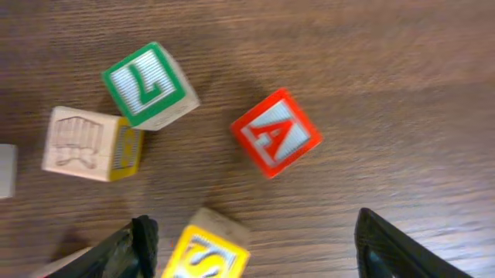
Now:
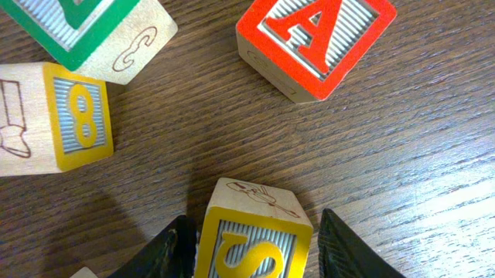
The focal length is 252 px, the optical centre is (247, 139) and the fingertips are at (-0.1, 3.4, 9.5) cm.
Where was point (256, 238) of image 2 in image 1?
[212, 251]
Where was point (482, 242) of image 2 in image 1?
out of view
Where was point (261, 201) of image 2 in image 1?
[222, 230]
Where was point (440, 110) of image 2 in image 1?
[359, 198]
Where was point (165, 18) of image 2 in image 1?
[194, 102]
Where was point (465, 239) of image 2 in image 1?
out of view
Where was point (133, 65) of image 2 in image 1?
[165, 122]
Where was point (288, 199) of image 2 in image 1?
[241, 233]
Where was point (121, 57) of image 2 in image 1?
[161, 119]
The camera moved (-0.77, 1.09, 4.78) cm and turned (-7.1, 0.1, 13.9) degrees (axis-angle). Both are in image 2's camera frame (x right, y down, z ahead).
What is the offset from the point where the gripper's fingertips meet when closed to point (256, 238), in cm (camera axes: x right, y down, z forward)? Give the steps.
Match in image 1: (212, 251)
Lens distortion: small
With the camera's turn undone = (212, 251) rotated by (7.1, -0.1, -13.9) degrees = (236, 221)
Parallax in x = 236 - 256 = -20 px
Pixels from centre = 236 - 247 = -11 px
Depth = (focal length * move right - pixels from centre * move ahead) / parallax = (252 * (-0.77) - (-11) * 4.78) / (-20) = (-194.04 - (-52.58)) / (-20) = -141.46 / (-20) = 7.1 cm
Right of the camera = (x - centre x) * depth / focal length = (256 - 247) * 7.1 / 252 = 0.3 cm
Down from the camera = (y - centre y) * depth / focal length = (238 - 139) * 7.1 / 252 = 2.8 cm
Offset = (right, down, depth) - fingertips = (0.3, 2.8, 7.1) - (-0.1, 3.4, 9.5) = (0.4, -0.6, -2.4) cm
Would closing now pinch that exact spot? maybe
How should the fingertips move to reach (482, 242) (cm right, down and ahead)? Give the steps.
Match in image 1: out of view, so can't triangulate
Estimated depth ≈ 10.2 cm
Right of the camera = (x - centre x) * depth / focal length = (482 - 247) * 10.2 / 252 = 9.5 cm
Down from the camera = (y - centre y) * depth / focal length = (242 - 139) * 10.2 / 252 = 4.2 cm
Offset = (right, down, depth) - fingertips = (9.5, 4.2, 10.2) - (-0.1, 3.4, 9.5) = (9.6, 0.8, 0.7) cm
Would closing now pinch that exact spot? no
